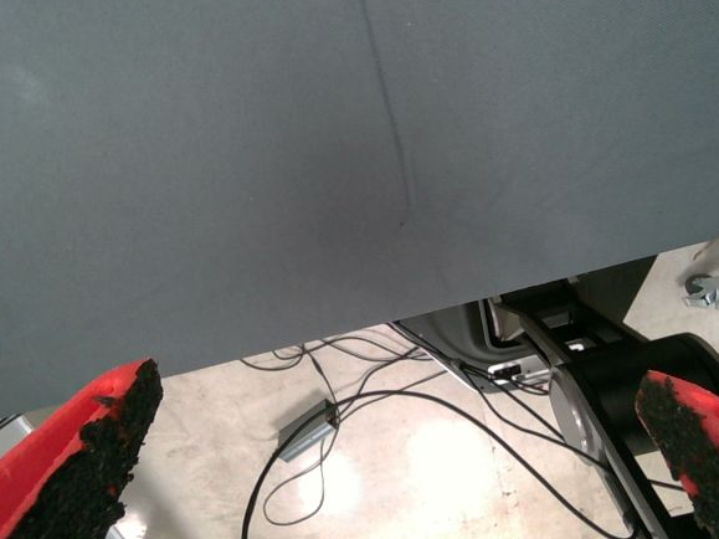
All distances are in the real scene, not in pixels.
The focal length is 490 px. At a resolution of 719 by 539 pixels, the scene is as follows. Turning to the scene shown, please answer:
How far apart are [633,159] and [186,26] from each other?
0.846 ft

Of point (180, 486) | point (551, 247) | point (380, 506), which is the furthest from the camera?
point (380, 506)

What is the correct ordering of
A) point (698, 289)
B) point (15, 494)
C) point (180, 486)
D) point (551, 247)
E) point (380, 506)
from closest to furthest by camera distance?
1. point (15, 494)
2. point (551, 247)
3. point (698, 289)
4. point (180, 486)
5. point (380, 506)

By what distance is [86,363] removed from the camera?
326mm

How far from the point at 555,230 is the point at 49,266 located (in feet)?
1.025

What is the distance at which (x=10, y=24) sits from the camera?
22.7 centimetres

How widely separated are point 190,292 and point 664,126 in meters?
0.301

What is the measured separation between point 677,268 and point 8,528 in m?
1.642

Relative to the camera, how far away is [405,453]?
1.685 m

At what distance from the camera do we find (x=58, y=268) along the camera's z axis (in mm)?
291

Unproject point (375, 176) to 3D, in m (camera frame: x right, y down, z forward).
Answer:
(0.009, -0.053, 0.279)

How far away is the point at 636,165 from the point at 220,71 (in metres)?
0.243

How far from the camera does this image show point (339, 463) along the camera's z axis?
5.539ft

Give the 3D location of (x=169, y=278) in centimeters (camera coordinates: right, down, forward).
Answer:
(-11.8, 0.6, 30.0)

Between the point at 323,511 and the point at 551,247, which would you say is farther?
the point at 323,511

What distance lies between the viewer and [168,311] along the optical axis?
0.311 meters

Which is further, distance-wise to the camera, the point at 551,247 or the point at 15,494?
the point at 551,247

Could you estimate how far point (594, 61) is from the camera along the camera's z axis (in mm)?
257

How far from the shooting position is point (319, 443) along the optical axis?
1635 mm

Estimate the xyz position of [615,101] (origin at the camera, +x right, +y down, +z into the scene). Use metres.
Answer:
(0.143, -0.094, 0.269)

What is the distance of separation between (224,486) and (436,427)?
2.570ft

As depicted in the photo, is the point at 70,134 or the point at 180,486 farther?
the point at 180,486

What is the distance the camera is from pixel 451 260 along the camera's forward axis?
31.0cm
